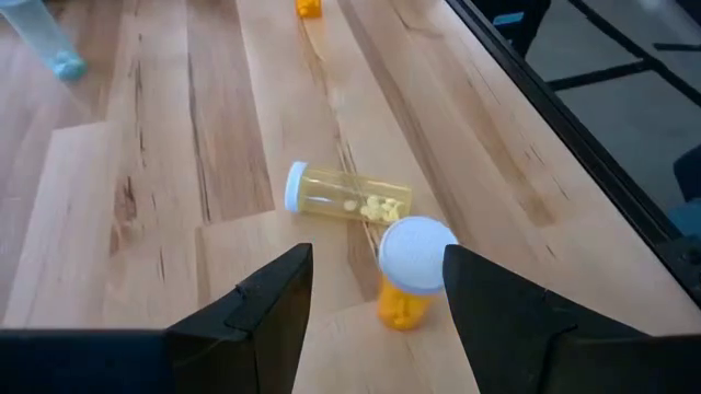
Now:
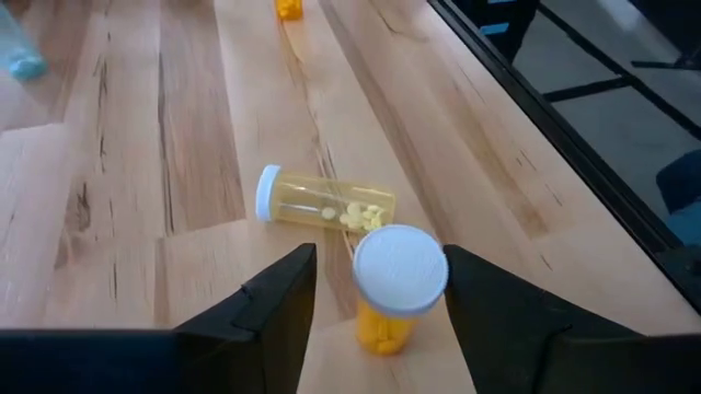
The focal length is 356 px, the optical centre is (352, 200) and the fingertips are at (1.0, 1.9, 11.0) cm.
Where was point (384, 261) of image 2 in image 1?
[405, 247]
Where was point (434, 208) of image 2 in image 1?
[447, 200]
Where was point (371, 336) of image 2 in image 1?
[391, 312]
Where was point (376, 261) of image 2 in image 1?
[398, 247]
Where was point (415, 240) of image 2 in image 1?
[431, 229]
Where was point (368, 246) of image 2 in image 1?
[392, 235]
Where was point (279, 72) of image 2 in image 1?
[300, 70]
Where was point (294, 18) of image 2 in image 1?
[313, 16]
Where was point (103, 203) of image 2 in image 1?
[146, 195]
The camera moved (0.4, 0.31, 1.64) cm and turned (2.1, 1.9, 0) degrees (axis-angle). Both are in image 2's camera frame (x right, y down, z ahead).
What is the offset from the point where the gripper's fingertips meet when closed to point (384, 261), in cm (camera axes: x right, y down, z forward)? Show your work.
Match in image 1: (405, 247)
Lens distortion: small
Without the rotation = (405, 247) rotated by (-2.1, -1.9, 0) degrees = (393, 260)
Shift in x = 393 − 384 = 9 px, too small to triangulate
Depth ≈ 9.8 cm
Right of the camera = (x − centre x) × depth / focal length = (384 − 352) × 9.8 / 356 = 0.9 cm
Down from the camera = (y − centre y) × depth / focal length = (261 − 200) × 9.8 / 356 = 1.7 cm
From the fingertips = (right, down, depth) − fingertips = (0.9, 1.7, 9.8) − (1.0, 1.9, 11.0) = (-0.1, -0.2, -1.2) cm
Would closing now pinch that exact spot? yes
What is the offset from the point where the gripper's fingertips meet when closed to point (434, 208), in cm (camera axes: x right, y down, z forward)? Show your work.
Match in image 1: (447, 200)
Lens distortion: small
Without the rotation = (447, 200) rotated by (-2.1, -1.9, 0) degrees = (435, 213)
Shift in y = 213 − 208 = 5 px, too small to triangulate
Depth ≈ 18.6 cm
Right of the camera = (x − centre x) × depth / focal length = (434 − 352) × 18.6 / 356 = 4.3 cm
Down from the camera = (y − centre y) × depth / focal length = (208 − 200) × 18.6 / 356 = 0.4 cm
From the fingertips = (right, down, depth) − fingertips = (4.3, 0.4, 18.6) − (1.0, 1.9, 11.0) = (3.3, -1.5, 7.6) cm
Would closing now pinch that exact spot? no
